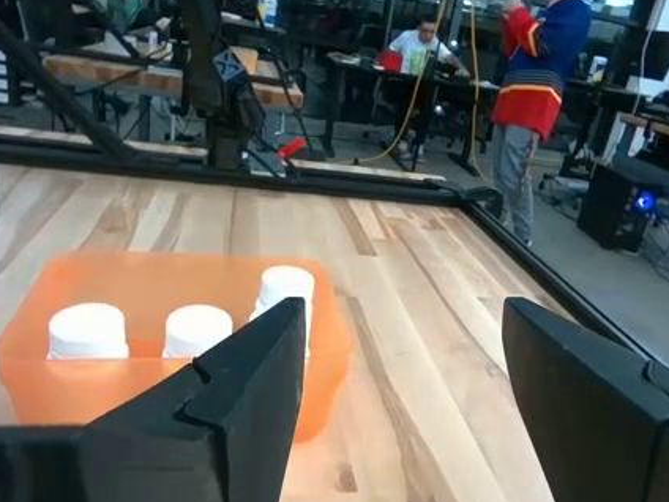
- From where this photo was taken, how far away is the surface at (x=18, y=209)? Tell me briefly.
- Around 57.0 centimetres.
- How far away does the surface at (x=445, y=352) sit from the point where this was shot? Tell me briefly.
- 43.1 centimetres, roughly.
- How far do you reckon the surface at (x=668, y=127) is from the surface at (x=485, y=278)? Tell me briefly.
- Best guess: 313.1 centimetres.
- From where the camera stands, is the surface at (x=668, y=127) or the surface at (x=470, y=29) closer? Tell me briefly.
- the surface at (x=668, y=127)
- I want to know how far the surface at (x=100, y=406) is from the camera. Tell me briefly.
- Estimated at 26.6 centimetres.
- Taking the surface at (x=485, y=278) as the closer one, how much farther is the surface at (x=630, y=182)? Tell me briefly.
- 248.9 centimetres.
